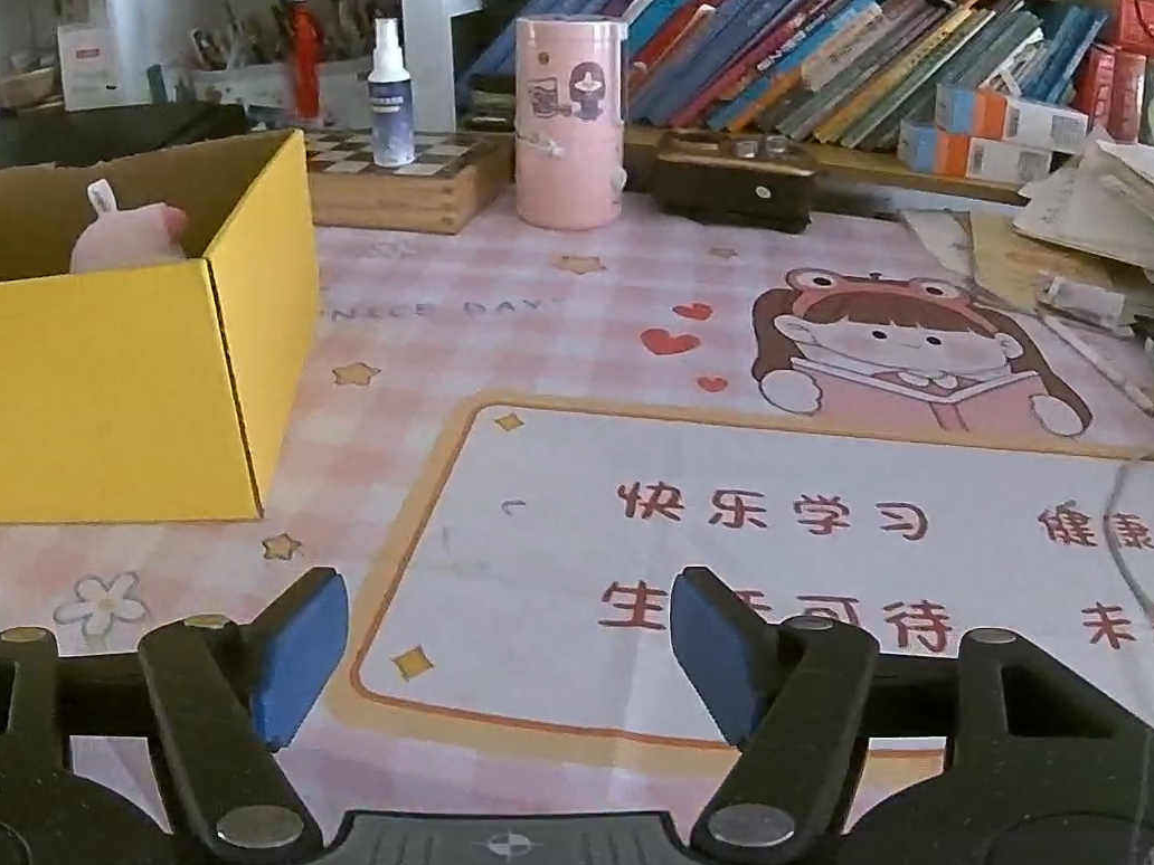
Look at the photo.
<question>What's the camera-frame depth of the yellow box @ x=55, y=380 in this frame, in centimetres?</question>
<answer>Its depth is about 29.5 cm.</answer>
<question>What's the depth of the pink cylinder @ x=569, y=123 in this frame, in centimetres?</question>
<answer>Its depth is about 59.3 cm.</answer>
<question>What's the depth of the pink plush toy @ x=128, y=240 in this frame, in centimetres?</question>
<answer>Its depth is about 37.9 cm.</answer>
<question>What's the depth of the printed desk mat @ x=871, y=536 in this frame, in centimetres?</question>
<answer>Its depth is about 31.9 cm.</answer>
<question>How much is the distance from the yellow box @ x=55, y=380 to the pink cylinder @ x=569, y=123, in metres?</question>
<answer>Looks like 0.419 m.</answer>
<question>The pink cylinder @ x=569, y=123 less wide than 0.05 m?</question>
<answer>no</answer>
